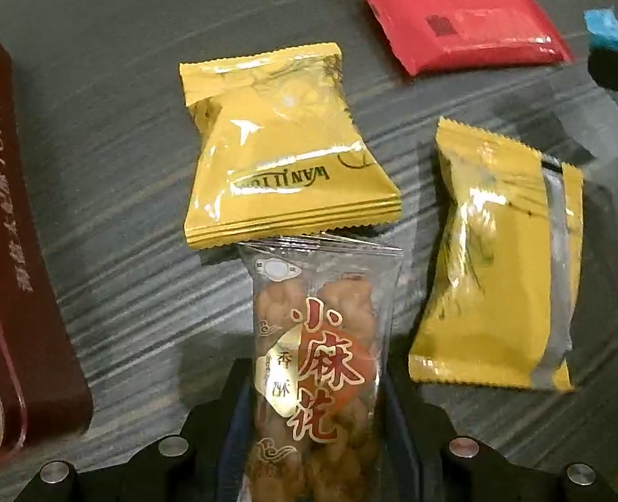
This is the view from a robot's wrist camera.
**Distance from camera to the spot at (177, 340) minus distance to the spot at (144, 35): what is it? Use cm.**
-3.1

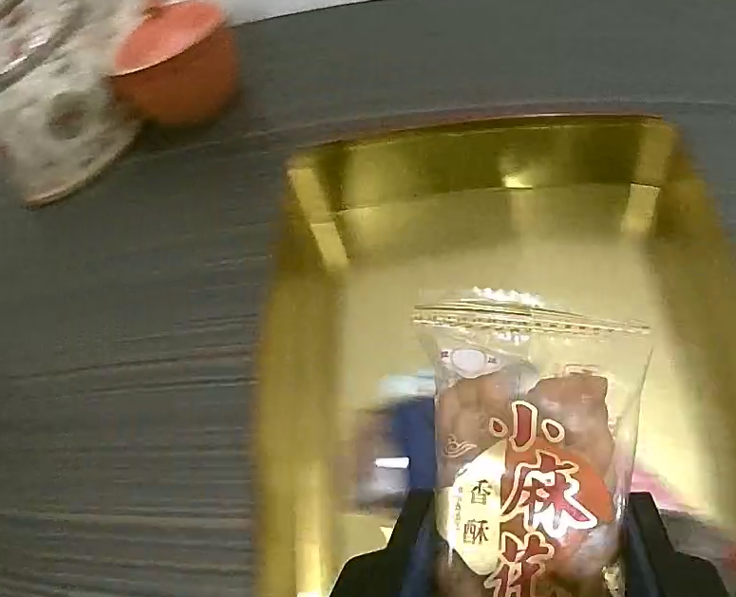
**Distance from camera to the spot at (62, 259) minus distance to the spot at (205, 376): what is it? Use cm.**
7.2

